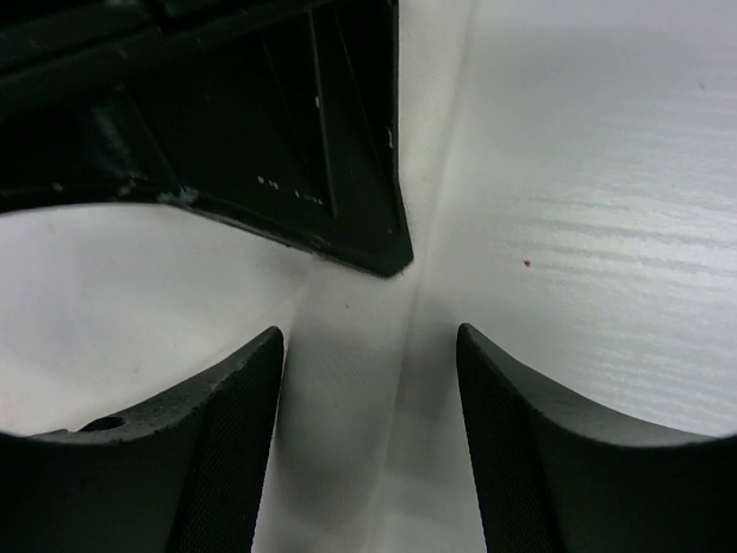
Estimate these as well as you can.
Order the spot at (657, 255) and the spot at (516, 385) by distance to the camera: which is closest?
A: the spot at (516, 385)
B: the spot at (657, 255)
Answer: A
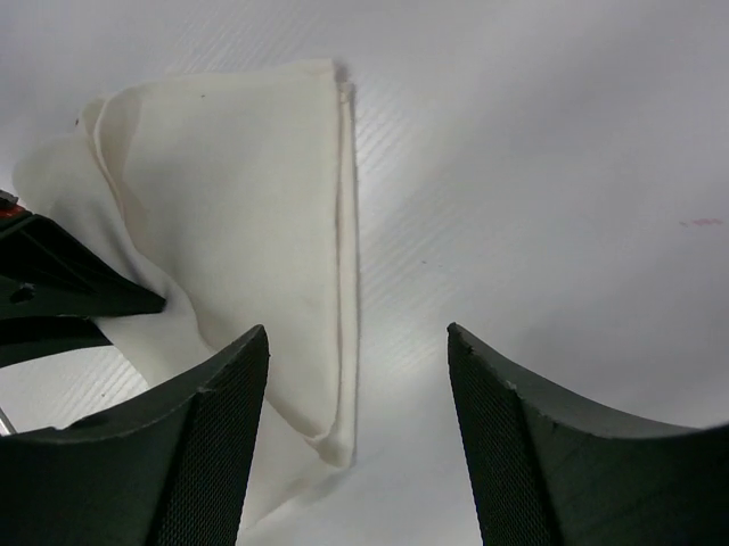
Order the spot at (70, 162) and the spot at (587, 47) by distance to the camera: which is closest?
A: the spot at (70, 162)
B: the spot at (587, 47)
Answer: B
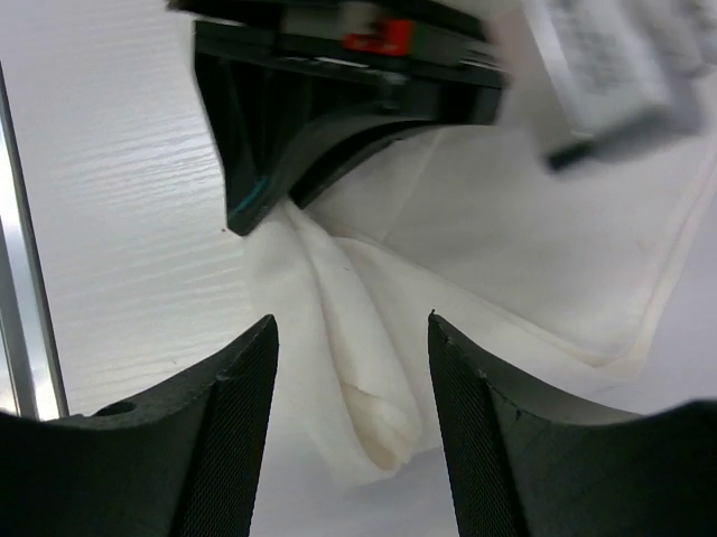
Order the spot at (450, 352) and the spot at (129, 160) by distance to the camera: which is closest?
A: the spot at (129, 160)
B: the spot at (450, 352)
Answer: B
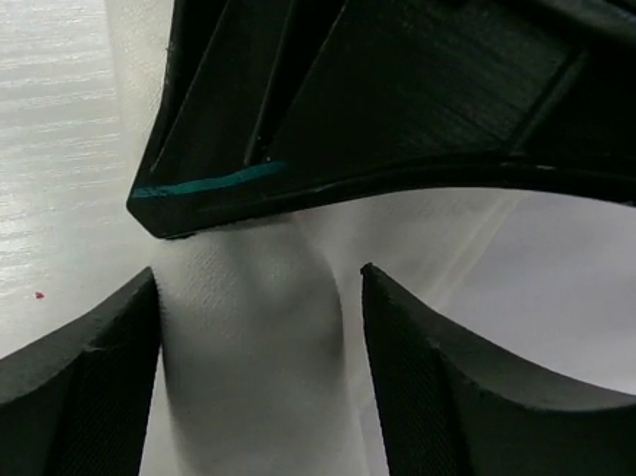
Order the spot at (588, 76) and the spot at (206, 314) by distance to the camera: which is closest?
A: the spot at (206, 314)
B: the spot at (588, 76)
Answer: B
